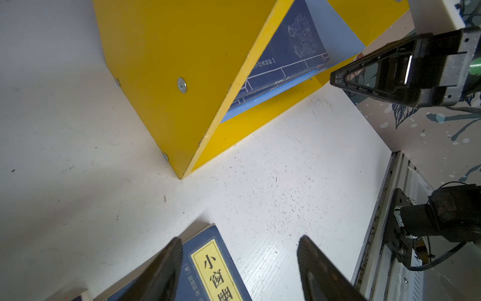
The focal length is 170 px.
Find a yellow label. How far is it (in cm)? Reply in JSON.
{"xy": [209, 262], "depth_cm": 19.6}
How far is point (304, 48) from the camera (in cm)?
19.5
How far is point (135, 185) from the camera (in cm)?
21.0
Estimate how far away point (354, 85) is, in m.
0.21
